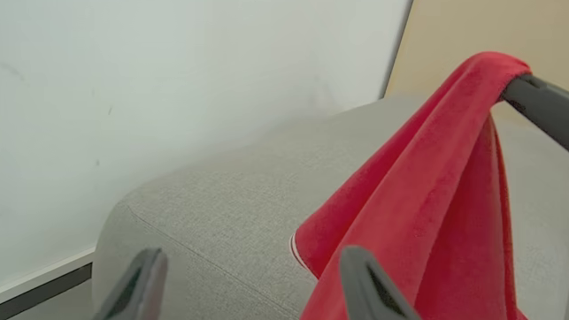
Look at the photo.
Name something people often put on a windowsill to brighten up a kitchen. A pot of herbs
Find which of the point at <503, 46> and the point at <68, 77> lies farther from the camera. the point at <503, 46>
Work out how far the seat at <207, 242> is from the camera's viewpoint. approx. 19.2 inches
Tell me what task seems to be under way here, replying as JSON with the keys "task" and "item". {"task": "handling a piece of fabric", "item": "red cloth"}
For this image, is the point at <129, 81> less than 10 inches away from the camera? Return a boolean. false
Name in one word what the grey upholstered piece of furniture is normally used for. Sitting
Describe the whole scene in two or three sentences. A red cloth hangs from the end of a dark bar on the right, in front of a rounded grey upholstered piece of furniture. Behind it is a plain white wall, with a tan surface at the upper right. Two blurry dark gripper fingers show along the bottom edge.
